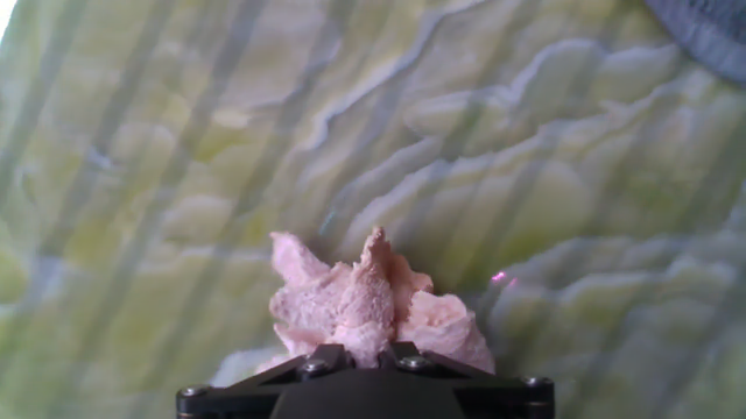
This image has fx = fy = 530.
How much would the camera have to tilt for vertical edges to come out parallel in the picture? 83 degrees.
